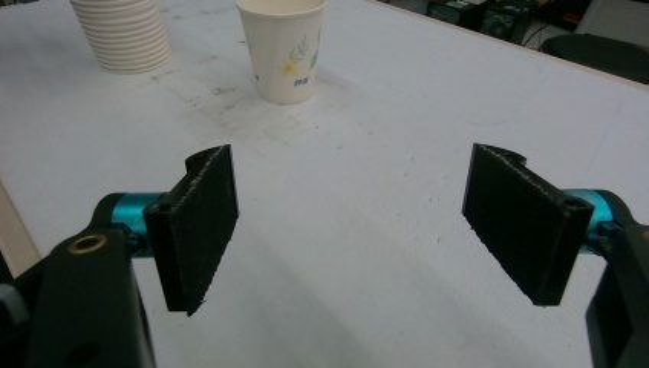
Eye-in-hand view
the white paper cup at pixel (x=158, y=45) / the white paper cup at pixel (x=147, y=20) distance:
2.4 cm.
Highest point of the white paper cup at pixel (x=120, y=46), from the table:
2.9 cm.
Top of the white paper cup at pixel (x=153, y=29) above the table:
3.7 cm.
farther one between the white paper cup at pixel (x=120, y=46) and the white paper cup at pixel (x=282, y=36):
The white paper cup at pixel (x=120, y=46).
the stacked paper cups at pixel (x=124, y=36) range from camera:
31.2 cm.
